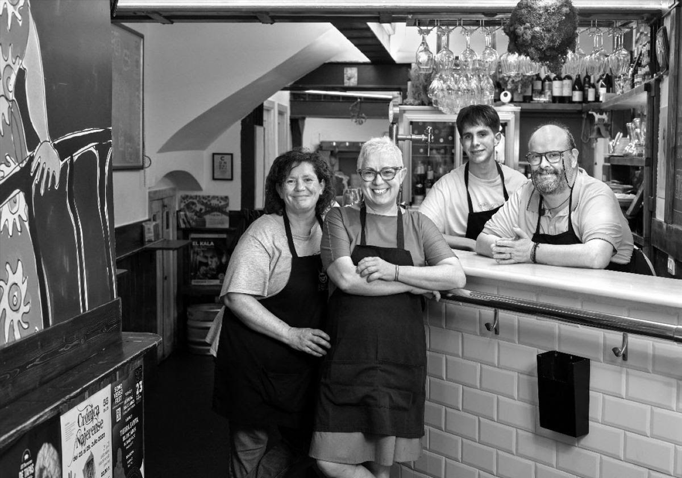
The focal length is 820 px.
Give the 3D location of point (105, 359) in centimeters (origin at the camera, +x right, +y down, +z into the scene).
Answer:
(-67, 35, 236)

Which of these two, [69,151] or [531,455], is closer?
[69,151]

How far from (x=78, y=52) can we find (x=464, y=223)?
2.28m

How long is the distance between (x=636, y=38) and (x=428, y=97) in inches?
63.7

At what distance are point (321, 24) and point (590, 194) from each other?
472cm

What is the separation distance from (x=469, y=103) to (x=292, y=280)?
2953 millimetres

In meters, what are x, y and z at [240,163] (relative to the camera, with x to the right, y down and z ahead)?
(-1.03, -0.77, 8.43)

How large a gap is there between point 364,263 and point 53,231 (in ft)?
3.21

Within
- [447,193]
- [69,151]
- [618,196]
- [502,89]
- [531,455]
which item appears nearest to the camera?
[69,151]

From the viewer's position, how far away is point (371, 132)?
20531mm

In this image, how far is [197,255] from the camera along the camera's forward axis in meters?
8.04

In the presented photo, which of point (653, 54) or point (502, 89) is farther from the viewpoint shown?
point (502, 89)

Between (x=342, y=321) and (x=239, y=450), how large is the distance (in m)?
0.82

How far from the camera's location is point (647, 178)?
4.74 m

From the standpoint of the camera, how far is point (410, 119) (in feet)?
20.5

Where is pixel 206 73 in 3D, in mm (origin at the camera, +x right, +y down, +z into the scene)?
(-1167, -1432, 7105)

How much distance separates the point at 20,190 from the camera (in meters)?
1.95

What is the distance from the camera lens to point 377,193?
274cm

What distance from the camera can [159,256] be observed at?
7.14 meters

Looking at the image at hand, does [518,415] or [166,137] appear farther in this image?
[166,137]

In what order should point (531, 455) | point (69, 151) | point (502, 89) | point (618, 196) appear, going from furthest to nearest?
point (502, 89) > point (618, 196) > point (531, 455) > point (69, 151)

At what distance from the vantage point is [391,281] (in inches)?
106

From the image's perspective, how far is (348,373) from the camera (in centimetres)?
267
